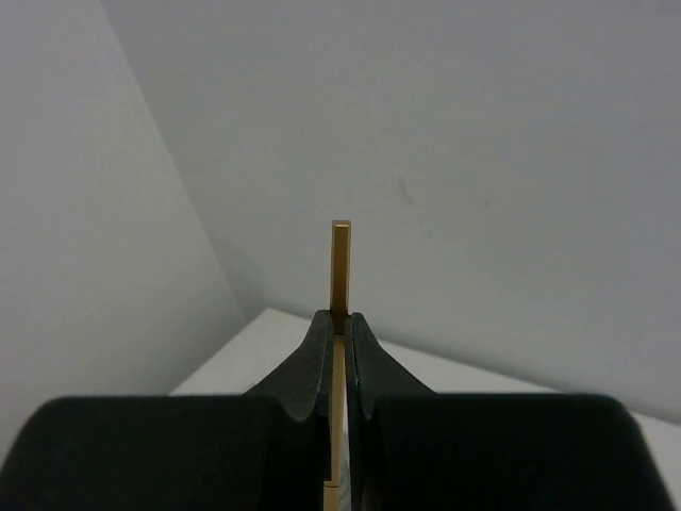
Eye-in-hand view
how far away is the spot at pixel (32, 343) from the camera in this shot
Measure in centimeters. Around 50.3 centimeters.
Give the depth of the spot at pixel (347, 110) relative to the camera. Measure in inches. Close to 15.3 inches.
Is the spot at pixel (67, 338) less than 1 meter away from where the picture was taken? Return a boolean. True
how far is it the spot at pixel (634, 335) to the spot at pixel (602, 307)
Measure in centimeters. Best guess: 3.3 centimeters.
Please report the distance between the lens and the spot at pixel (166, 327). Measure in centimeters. 63.8 centimeters, roughly.
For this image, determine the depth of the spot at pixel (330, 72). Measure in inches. Close to 15.0 inches.
